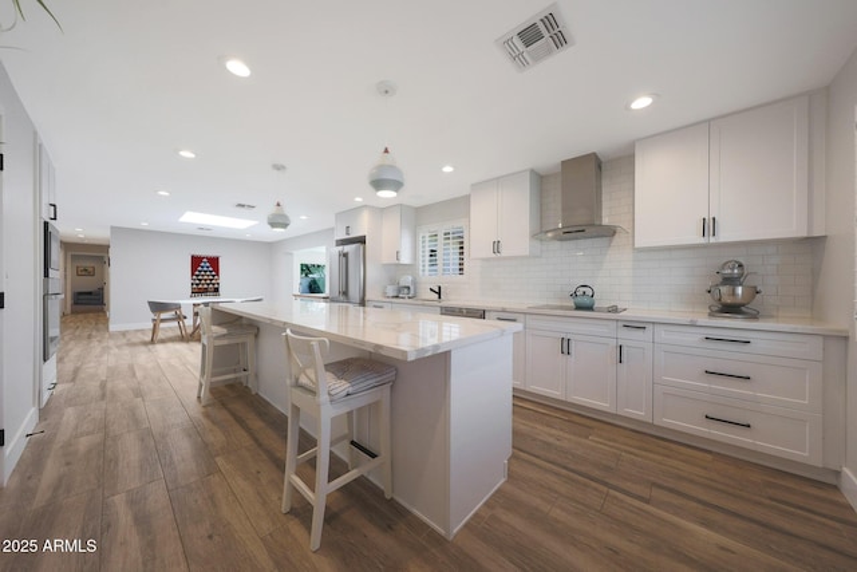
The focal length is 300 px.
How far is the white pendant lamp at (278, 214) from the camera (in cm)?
335.0
